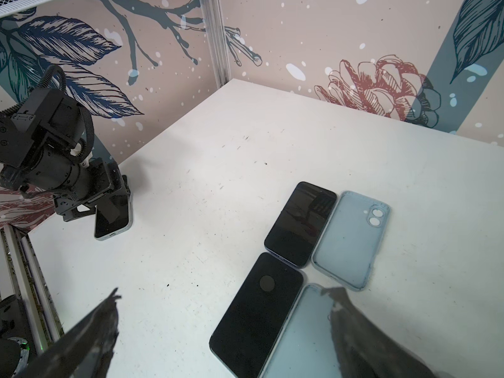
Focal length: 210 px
Q1. As seen from the wrist camera, should the black phone seen at (x=257, y=311) be pushed left or right so that it lines up with the gripper?
(1) right
(2) left
A1. 2

Q2. Tell me whether the cased phone seen at (x=113, y=222) has to head closer to the camera or farther from the camera to reach the black phone seen at (x=257, y=311).
(1) farther
(2) closer
A2. 2

Q3. For horizontal centring in the photo, must the cased phone seen at (x=113, y=222) travel left or right?
(1) right
(2) left
A3. 1

Q4. If the robot picked up the empty pale blue case seen at (x=303, y=330), which horizontal direction would it need to carry it to reach the cased phone seen at (x=113, y=222)?
(1) left
(2) right
A4. 1

